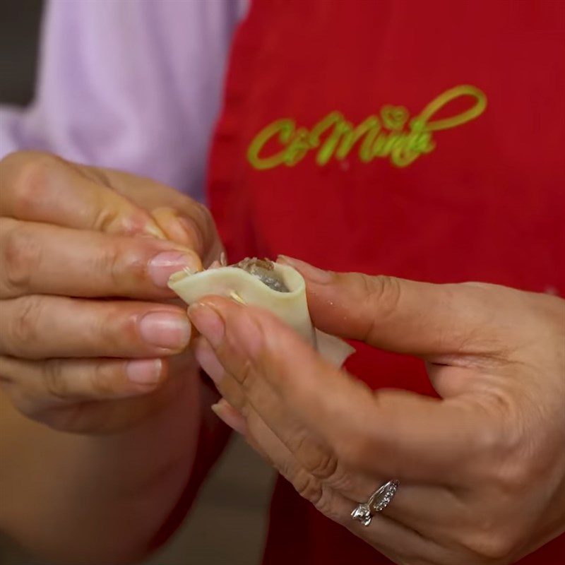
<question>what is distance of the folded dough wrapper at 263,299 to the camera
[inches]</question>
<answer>approx. 12.4 in</answer>
